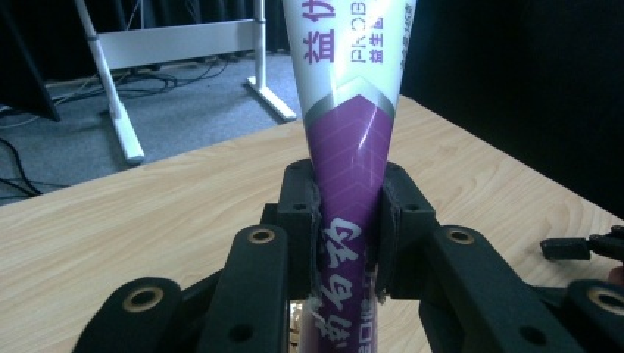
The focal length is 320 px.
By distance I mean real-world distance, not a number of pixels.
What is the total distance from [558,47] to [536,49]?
0.069m

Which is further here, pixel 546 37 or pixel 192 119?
pixel 192 119

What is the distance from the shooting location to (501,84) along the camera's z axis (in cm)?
124.6

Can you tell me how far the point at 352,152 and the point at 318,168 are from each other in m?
0.011

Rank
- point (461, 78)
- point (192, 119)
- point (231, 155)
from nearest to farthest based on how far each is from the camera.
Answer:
1. point (231, 155)
2. point (461, 78)
3. point (192, 119)

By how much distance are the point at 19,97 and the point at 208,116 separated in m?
0.731

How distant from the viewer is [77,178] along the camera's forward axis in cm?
121.4

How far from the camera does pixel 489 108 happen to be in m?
1.309

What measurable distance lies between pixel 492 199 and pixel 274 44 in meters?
2.182

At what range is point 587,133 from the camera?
1041mm

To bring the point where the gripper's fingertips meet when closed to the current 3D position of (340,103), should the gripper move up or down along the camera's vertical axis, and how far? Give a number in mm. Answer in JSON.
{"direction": "up", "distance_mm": 26}

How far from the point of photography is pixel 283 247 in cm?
6.9

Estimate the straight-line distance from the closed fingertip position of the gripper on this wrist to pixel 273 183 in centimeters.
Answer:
30.6

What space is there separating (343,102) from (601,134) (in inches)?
51.69

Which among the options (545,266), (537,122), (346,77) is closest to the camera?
(346,77)

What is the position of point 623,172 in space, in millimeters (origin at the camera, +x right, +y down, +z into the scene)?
(977, -10, 990)

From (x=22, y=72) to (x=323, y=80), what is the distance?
5.242ft

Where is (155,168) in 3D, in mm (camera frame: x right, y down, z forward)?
(-202, -10, 414)

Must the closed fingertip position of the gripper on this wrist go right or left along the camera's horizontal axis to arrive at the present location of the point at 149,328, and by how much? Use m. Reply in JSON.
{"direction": "left", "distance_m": 0.037}

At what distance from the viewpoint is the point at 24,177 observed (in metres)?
1.193

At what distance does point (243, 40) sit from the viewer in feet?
5.248

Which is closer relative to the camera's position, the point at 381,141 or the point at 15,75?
the point at 381,141

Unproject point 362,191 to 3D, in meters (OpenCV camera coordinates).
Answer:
(0.014, 0.004, 0.087)

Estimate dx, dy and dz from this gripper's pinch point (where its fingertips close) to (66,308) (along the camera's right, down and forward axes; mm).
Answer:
(-219, 107, 158)

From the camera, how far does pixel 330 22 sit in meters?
0.079

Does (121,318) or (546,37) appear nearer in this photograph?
(121,318)

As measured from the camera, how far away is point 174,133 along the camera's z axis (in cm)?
148.2
